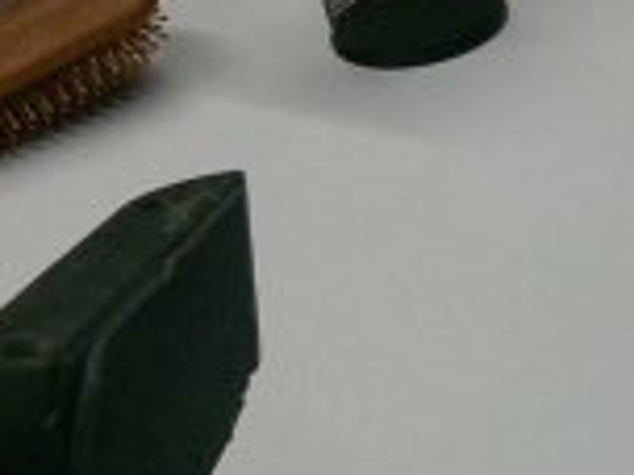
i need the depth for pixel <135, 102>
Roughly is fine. 42 cm from the camera.
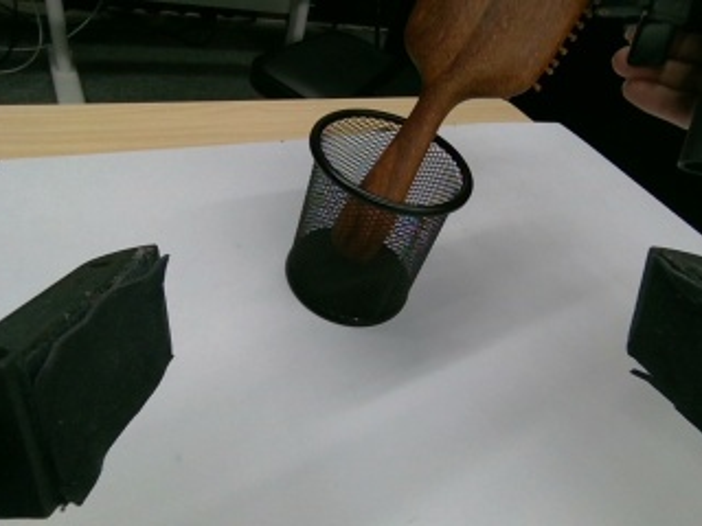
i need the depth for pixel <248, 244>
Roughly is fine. 32 cm from the camera.
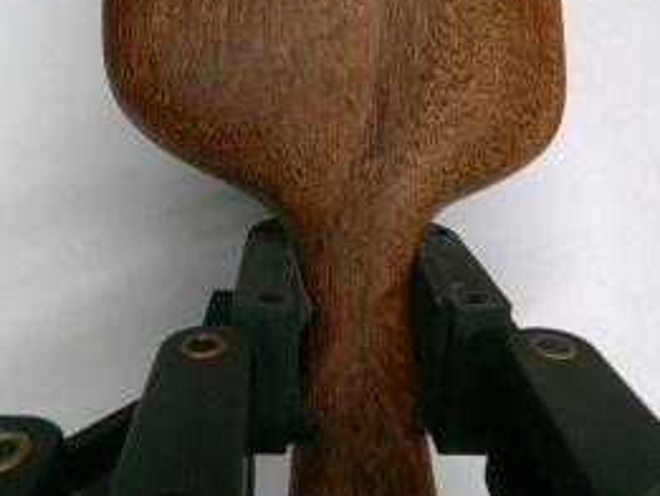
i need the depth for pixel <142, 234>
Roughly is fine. 14 cm from the camera.
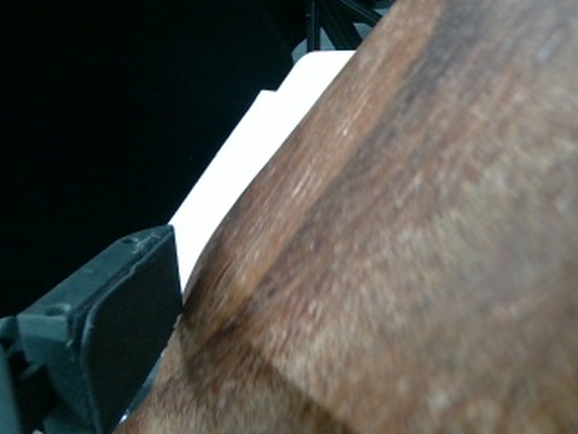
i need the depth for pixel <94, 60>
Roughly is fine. 106 cm from the camera.
